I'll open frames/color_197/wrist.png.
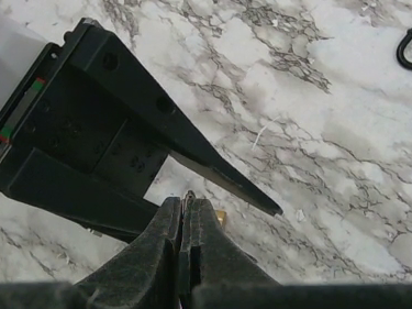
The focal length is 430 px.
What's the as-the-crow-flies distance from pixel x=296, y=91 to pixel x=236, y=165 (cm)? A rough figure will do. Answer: 9 centimetres.
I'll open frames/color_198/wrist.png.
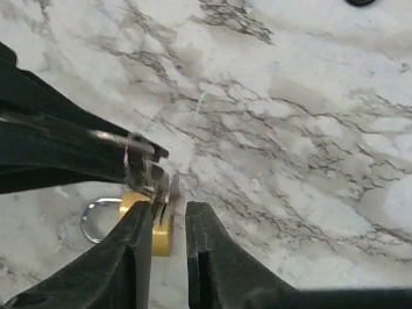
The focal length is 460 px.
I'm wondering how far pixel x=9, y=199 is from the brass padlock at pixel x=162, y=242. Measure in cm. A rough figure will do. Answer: 14 centimetres.
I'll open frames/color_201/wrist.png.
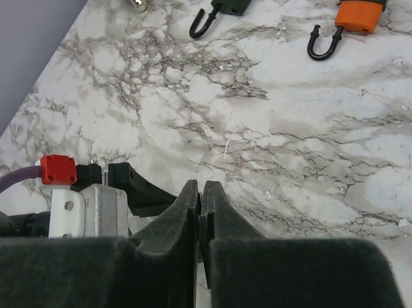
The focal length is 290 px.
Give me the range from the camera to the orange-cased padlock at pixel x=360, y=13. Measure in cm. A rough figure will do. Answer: 30 centimetres.
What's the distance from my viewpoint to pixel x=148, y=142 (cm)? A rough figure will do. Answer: 42 centimetres.
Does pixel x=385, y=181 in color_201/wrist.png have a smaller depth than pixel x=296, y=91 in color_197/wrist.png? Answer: Yes.
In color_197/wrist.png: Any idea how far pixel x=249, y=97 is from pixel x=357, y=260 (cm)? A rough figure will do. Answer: 17 centimetres.
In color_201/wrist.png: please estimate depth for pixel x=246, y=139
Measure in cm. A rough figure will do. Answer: 34 centimetres.
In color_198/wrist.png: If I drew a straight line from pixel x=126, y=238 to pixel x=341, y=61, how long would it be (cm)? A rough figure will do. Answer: 30 centimetres.
